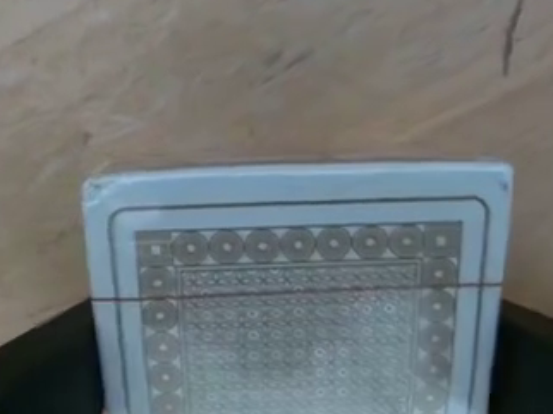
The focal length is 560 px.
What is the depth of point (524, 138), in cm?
9.8
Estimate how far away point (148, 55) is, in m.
0.10
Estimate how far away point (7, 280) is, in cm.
11.0
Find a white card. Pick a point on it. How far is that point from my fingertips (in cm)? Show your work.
Where the fingertips would meet: pixel (284, 311), depth ≈ 11.0 cm
White card: pixel (294, 279), depth ≈ 8.7 cm
Forward = object depth - fingertip depth = 8.7 - 11.0 = -2.3 cm
Right of the fingertips ≈ -0.1 cm
Down from the fingertips ≈ -0.9 cm
Distance = sqrt(forward^2 + right^2 + down^2) = sqrt((-2.3)^2 + (-0.1)^2 + (-0.9)^2) = 2.5 cm
